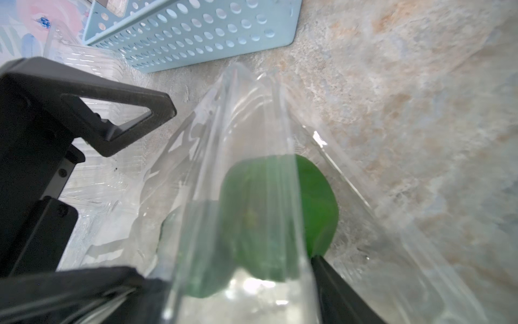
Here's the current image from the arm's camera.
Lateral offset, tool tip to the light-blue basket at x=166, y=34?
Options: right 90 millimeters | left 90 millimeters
left 90 millimeters
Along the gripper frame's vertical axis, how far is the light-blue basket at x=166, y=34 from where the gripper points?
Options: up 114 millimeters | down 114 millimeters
up 114 millimeters
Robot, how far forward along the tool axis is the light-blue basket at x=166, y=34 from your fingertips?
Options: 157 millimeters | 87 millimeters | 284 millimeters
157 millimeters
